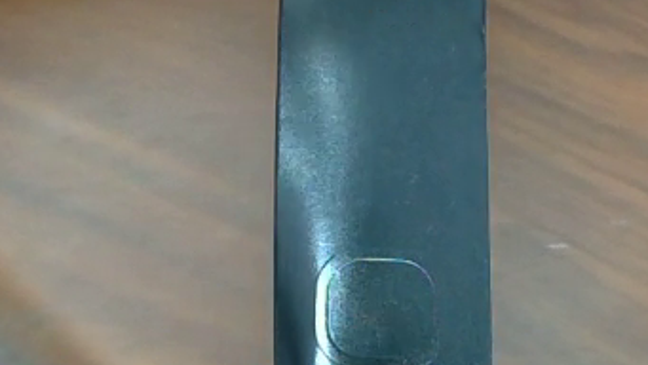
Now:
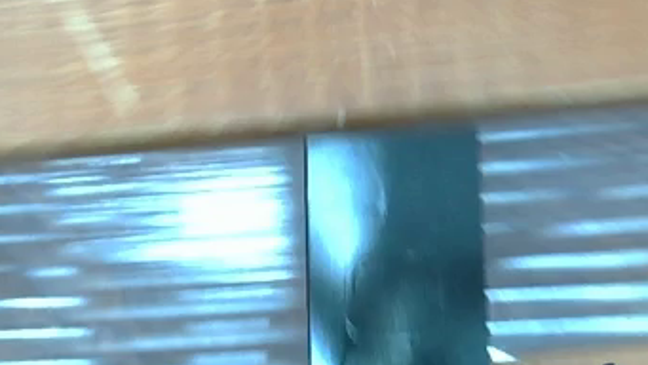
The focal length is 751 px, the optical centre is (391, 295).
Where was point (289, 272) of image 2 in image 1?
out of view
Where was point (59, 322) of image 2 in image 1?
out of view
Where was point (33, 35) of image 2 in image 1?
out of view
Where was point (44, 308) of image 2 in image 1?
out of view
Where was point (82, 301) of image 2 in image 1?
out of view
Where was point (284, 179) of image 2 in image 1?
out of view
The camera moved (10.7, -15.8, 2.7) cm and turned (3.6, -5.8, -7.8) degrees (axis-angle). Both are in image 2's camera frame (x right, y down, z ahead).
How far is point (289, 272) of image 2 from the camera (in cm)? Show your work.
Same point in image 1: out of view, so can't triangulate
Estimated depth: about 23.1 cm
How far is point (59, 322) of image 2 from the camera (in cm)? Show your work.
Same point in image 1: out of view, so can't triangulate
Estimated depth: about 23.2 cm
